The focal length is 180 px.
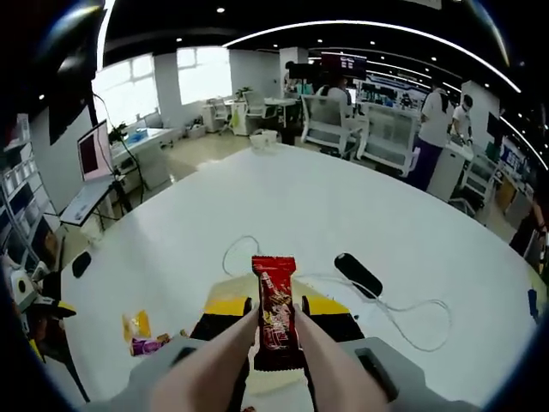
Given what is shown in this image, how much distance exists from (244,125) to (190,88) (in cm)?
216.7

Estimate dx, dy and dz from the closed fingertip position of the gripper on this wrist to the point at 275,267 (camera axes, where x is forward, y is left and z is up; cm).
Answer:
(1.0, 1.3, 1.2)

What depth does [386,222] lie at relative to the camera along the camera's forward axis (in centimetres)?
43.2

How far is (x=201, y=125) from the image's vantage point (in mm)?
3942

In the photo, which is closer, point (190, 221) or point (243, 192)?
point (190, 221)

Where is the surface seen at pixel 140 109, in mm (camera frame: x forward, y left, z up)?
(2812, 3236, 2429)

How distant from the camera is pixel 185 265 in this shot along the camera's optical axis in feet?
1.140

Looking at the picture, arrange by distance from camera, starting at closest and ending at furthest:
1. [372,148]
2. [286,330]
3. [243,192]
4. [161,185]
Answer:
[286,330]
[243,192]
[372,148]
[161,185]

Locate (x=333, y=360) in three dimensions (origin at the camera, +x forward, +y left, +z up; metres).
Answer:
(0.043, -0.019, -0.050)

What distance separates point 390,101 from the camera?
4.493 metres

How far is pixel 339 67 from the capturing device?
169.6 cm

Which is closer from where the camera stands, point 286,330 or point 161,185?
point 286,330

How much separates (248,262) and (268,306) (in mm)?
259

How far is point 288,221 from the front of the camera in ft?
1.471

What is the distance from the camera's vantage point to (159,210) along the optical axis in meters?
0.500

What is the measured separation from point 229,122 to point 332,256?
4.209m

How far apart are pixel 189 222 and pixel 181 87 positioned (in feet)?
15.907

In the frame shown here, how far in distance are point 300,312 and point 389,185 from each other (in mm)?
654

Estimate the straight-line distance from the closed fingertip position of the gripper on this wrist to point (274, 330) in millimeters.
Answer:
40

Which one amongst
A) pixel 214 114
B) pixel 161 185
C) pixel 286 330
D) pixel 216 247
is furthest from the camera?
pixel 214 114

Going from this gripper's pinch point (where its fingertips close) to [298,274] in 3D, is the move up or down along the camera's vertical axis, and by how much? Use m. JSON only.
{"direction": "down", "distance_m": 0.063}

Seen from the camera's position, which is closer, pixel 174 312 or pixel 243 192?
pixel 174 312

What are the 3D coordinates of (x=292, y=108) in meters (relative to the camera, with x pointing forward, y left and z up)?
(3.352, -0.317, 2.182)

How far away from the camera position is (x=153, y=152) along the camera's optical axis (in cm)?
191.9

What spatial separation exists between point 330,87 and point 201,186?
1574 mm

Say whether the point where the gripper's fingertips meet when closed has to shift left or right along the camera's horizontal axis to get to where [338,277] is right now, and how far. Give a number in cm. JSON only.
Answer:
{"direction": "right", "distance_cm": 10.5}

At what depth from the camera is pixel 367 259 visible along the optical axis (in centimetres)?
34.9
